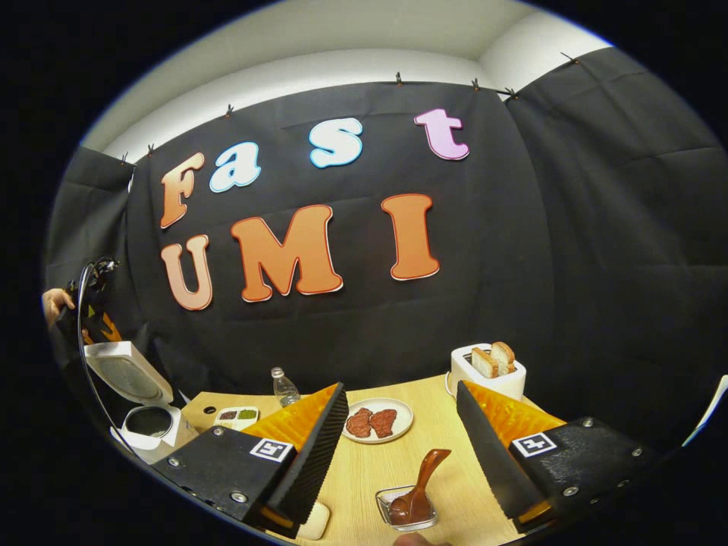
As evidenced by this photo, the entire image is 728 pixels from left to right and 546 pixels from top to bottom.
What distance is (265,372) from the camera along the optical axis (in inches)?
33.45

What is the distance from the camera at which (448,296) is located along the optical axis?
32.65 inches

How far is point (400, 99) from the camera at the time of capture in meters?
0.795

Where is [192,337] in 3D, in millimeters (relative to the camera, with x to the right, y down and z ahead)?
(-784, 315, 856)

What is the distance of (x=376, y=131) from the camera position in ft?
2.627

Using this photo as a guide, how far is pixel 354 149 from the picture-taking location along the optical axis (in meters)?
0.803

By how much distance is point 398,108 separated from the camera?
79.7cm

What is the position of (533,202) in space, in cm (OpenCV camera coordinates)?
(72.1, -36.2, 82.5)

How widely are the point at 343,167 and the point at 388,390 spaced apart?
0.895 m

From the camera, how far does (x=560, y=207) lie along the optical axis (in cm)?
73.8

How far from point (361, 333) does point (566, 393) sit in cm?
91.0

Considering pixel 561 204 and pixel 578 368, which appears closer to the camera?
pixel 578 368

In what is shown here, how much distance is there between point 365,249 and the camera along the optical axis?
2.685 ft

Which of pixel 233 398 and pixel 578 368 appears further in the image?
pixel 233 398

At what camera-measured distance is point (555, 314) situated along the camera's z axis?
0.766 metres

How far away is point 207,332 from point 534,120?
184.8 cm

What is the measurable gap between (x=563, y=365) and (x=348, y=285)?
0.953 metres

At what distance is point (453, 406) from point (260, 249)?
841 millimetres

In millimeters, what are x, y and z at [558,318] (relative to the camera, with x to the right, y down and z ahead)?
(793, 214, 748)

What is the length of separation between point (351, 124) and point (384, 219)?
1.563 feet
